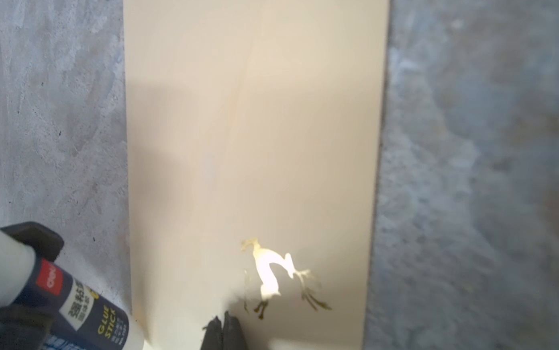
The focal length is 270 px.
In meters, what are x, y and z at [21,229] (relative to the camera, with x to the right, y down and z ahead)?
(-0.089, 0.018, 0.077)

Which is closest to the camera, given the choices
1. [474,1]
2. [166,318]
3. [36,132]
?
[474,1]

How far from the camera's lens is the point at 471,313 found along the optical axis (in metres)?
0.065

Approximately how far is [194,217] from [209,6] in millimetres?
73

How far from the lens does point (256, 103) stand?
0.086m

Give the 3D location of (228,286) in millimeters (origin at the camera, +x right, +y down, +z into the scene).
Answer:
(-19, 38, 96)

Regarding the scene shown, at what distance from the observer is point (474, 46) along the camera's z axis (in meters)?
0.063

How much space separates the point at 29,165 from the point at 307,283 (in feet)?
0.880

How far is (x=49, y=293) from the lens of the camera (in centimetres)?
7.5

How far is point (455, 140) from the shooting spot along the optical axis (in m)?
0.065

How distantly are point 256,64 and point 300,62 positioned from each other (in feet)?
0.049

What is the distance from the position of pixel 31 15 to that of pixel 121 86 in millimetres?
155

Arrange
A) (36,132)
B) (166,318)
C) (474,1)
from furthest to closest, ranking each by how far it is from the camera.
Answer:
(36,132)
(166,318)
(474,1)

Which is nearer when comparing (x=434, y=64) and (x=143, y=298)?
(x=434, y=64)

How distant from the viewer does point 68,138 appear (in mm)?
160

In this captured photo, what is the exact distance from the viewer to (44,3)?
0.170 m

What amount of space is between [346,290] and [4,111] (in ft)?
1.208

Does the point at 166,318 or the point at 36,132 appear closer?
the point at 166,318

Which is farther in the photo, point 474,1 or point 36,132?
point 36,132

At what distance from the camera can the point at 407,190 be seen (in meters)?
0.069

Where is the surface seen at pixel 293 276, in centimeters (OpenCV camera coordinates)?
(0.3, 2.9, 8.3)

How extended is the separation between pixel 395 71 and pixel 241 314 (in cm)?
8.2

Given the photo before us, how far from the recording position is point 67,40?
0.503ft
